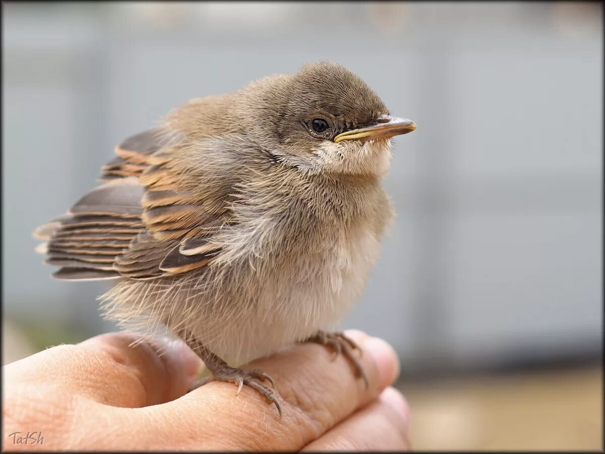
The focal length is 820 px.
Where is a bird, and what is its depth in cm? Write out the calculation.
Position in the image: (239, 218)
Edge pixels: (100, 297), (412, 121)
Apparent span = sqrt((412 - 100)**2 + (297 - 121)**2) = 358 px
Physical span ~ 6.9 cm
Depth = focal length * physical span / apparent span = 820 * 6.9 / 358 = 15.8 cm
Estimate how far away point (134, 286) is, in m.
0.162
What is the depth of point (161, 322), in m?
0.163
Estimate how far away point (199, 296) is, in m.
0.156
